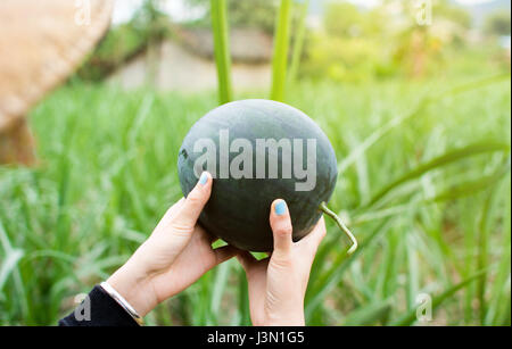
To fit around the watermelon seen at (258, 169), the fingers should spread 0.155 m.
The watermelon seen at (258, 169) appears at a camera distance of 0.696 m.
